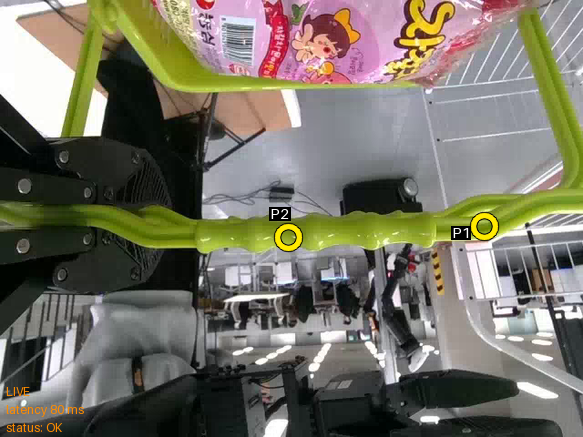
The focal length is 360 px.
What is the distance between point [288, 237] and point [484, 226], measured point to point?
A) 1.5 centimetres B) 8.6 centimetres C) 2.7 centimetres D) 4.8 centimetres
B
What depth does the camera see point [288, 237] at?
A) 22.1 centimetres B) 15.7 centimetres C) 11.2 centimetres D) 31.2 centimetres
B
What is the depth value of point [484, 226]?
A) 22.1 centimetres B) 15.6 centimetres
B
